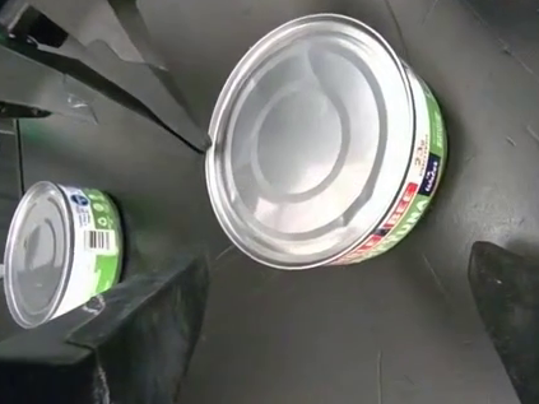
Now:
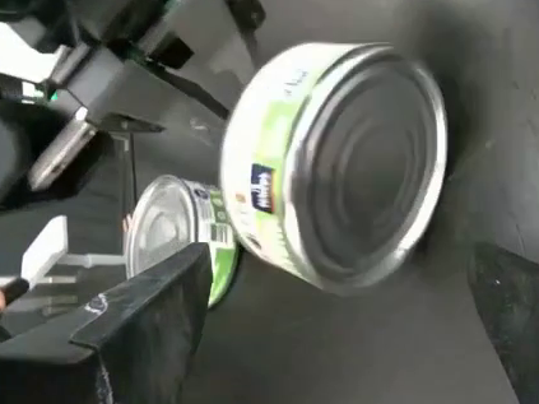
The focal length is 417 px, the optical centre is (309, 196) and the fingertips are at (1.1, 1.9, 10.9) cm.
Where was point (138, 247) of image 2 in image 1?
[17, 259]
